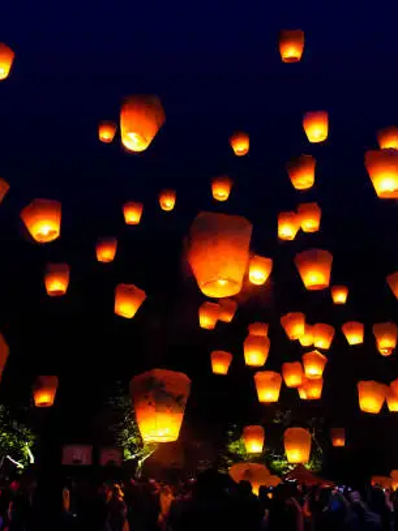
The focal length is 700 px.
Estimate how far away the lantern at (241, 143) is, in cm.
990.6
